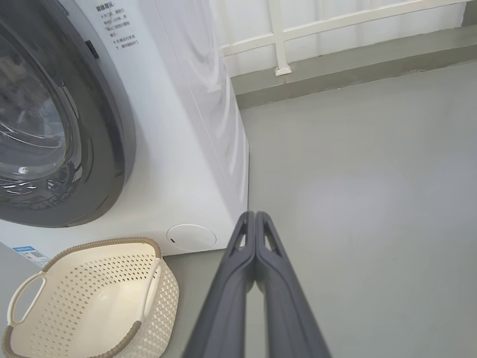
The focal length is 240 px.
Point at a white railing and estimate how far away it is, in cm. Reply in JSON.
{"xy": [281, 34], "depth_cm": 91.4}
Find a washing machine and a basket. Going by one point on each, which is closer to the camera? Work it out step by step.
Washing machine: at (89, 148), depth ≈ 31.3 cm
Basket: at (100, 313), depth ≈ 53.6 cm
Comparison: 31.3 < 53.6
Closer: washing machine
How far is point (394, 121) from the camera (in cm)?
74.4
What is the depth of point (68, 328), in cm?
49.7
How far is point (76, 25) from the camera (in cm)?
26.7
